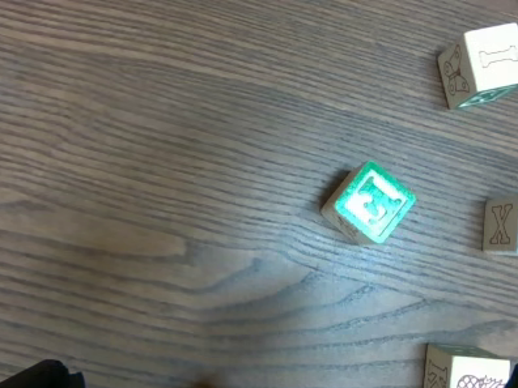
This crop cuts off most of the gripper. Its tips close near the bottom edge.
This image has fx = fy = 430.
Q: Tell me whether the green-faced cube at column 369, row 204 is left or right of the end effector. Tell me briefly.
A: Right, that's it.
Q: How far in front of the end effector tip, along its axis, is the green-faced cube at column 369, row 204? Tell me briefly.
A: About 11.7 centimetres.
